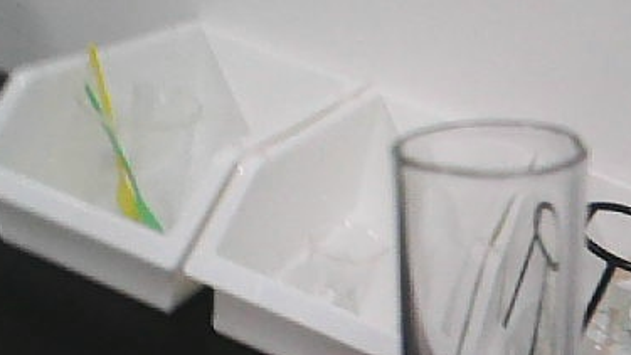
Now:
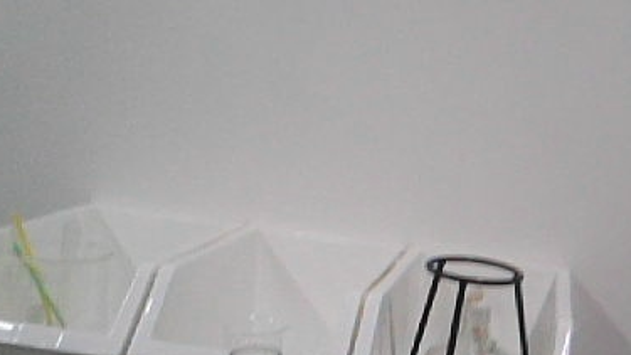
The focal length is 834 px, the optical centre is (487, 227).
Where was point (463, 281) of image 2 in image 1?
[614, 262]
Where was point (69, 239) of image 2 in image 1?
[162, 71]
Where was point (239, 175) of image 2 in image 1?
[368, 25]
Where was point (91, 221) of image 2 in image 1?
[193, 47]
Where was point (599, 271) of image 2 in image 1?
out of view
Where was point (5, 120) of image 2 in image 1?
out of view
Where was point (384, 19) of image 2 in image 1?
out of view
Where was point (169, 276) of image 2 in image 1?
[248, 177]
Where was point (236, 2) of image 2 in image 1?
out of view
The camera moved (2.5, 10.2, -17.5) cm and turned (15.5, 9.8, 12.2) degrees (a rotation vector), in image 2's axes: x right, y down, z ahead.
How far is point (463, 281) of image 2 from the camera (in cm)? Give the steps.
Same point in image 1: (614, 262)
Lens distortion: small
Corrected for the turn = (614, 262) rotated by (-15.5, -9.8, -12.2) degrees = (502, 479)
Shift in y = 479 - 281 = 198 px
Pixels from centre = 479 - 227 = 252 px
Depth = (focal length * move down - pixels from centre * move ahead) / shift = (834 * 10.2 - 252 * (-17.5)) / 198 = (8506.8 - (-4410)) / 198 = 12916.8 / 198 = 65.2 cm
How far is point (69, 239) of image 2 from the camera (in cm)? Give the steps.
Same point in image 1: (162, 71)
Lens distortion: small
Corrected for the turn = (162, 71) rotated by (-15.5, -9.8, -12.2) degrees = (-18, 388)
Shift in y = 388 - 239 = 149 px
Pixels from centre = 388 - 227 = 161 px
Depth = (focal length * move down - pixels from centre * move ahead) / shift = (834 * 10.2 - 161 * (-17.5)) / 149 = (8506.8 - (-2817.5)) / 149 = 11324.3 / 149 = 76.0 cm
